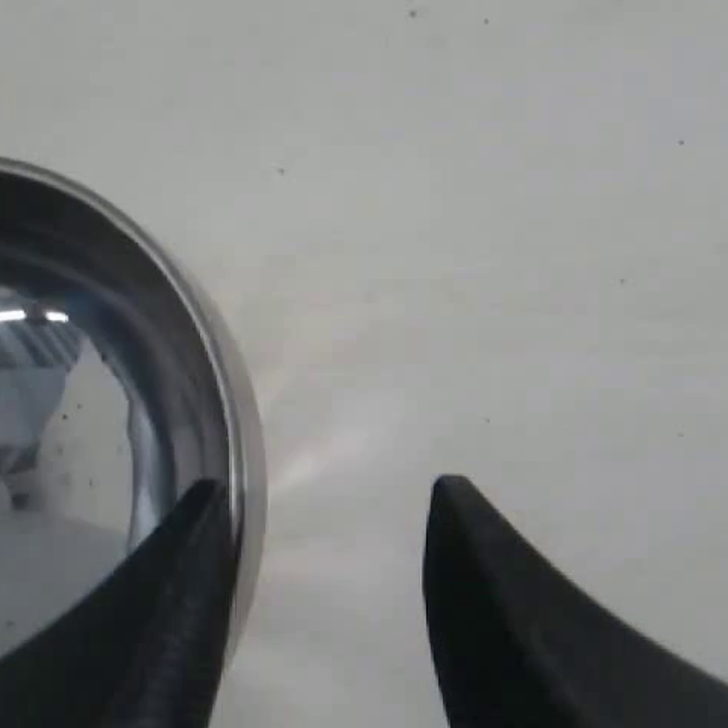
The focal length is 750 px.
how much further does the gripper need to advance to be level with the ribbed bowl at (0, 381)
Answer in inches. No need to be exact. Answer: 2 inches
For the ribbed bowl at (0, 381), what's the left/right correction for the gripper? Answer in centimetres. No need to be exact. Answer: 7 centimetres to the left
